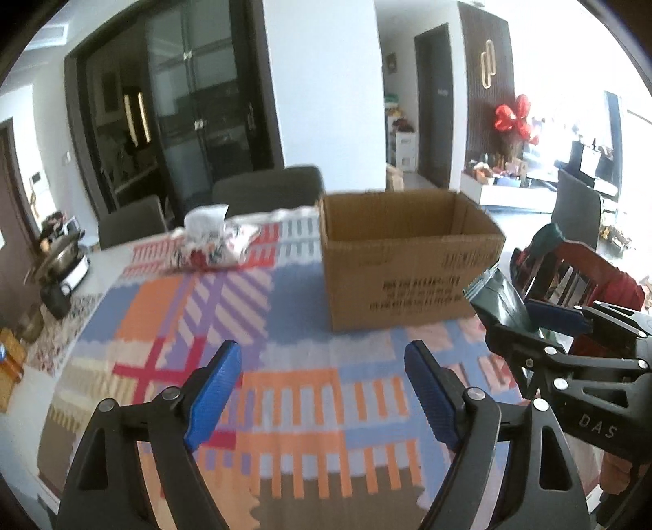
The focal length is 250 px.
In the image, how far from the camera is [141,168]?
231.7 cm

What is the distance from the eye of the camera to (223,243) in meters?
0.476

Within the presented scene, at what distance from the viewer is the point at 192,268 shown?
0.507 meters

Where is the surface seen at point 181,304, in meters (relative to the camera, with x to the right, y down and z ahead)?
(-0.270, 0.052, 0.423)

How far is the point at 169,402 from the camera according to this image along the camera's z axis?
0.214ft

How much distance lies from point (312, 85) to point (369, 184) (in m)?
0.679

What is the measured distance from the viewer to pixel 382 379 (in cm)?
28.4

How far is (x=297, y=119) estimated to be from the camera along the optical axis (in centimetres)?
115.2

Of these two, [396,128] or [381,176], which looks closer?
[381,176]

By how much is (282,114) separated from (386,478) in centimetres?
145.0

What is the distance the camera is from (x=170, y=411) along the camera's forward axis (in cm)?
6.1

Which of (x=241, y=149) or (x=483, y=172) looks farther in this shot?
(x=483, y=172)

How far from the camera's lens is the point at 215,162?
1.352 meters

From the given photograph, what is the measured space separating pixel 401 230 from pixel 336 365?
0.781ft

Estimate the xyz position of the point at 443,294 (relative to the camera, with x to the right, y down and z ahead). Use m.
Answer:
(0.156, 0.023, 0.299)

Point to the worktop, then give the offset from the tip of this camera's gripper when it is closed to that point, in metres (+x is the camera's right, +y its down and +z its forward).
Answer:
(285,391), offset (-0.045, 0.106, 0.152)

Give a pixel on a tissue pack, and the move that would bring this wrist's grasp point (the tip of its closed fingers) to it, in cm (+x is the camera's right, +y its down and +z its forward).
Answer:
(212, 241), offset (-23.0, -11.0, 35.4)

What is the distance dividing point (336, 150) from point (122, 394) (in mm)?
1414

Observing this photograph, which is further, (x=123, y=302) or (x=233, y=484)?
(x=123, y=302)
